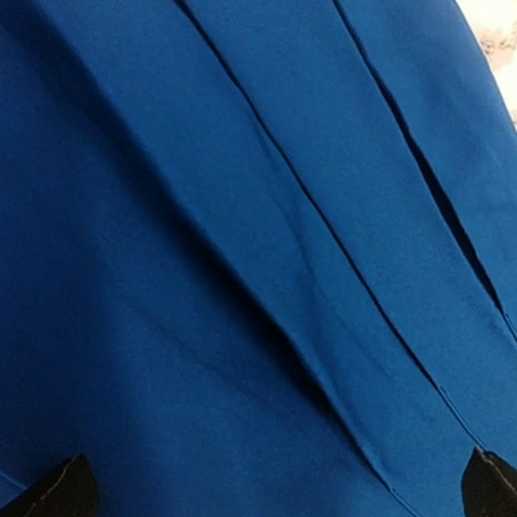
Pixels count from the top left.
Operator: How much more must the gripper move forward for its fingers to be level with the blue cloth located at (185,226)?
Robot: 6.3 cm
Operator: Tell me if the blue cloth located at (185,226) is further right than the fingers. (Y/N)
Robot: N
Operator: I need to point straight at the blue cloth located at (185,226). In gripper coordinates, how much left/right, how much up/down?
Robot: left by 2.8 cm, then up by 3.9 cm
